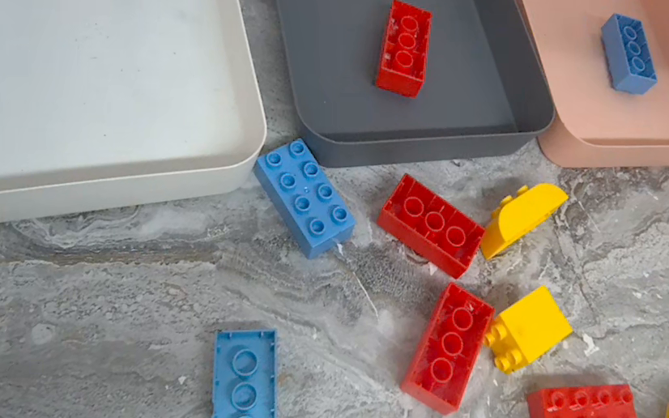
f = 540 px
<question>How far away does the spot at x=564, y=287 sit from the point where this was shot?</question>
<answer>14.2 inches.</answer>
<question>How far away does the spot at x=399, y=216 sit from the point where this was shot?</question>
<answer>13.7 inches.</answer>
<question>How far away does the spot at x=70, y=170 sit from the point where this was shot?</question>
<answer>13.4 inches.</answer>
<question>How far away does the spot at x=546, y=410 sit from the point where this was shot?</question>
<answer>12.0 inches.</answer>
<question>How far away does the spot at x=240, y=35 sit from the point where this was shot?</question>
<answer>14.0 inches.</answer>
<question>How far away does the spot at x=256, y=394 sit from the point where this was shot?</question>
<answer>11.6 inches.</answer>
